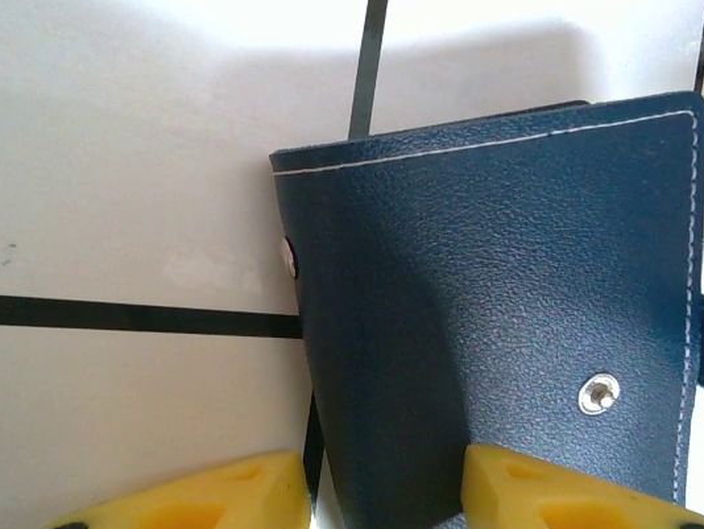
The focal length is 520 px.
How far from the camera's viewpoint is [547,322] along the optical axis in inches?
3.41

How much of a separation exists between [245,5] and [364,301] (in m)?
0.049

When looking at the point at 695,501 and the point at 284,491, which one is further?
the point at 695,501

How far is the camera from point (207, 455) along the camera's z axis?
8.4cm

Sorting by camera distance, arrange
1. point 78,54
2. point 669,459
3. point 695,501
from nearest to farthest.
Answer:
point 78,54 < point 669,459 < point 695,501

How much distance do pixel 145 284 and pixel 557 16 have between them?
0.325 feet

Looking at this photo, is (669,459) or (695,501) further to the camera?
(695,501)

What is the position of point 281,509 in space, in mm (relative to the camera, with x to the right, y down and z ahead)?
(-11, 38, 80)

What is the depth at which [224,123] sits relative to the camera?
8.1 cm

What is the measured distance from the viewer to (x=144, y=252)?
0.254ft

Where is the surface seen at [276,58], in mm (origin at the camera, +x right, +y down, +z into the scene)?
(-12, -33, 84)

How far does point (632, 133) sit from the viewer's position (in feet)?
0.274

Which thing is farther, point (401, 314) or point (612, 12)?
point (612, 12)

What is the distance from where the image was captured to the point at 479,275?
0.266 ft

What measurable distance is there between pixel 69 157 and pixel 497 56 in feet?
0.262

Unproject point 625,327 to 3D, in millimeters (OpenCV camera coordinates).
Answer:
(49, 11, 91)

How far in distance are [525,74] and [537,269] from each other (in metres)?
0.048

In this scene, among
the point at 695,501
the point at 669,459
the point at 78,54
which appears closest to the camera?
the point at 78,54

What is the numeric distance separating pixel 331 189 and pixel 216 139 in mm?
21

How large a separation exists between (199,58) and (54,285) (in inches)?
1.51

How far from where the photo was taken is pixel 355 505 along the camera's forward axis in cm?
8.7

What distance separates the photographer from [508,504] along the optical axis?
6.7 cm

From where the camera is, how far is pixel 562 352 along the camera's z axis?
0.089m
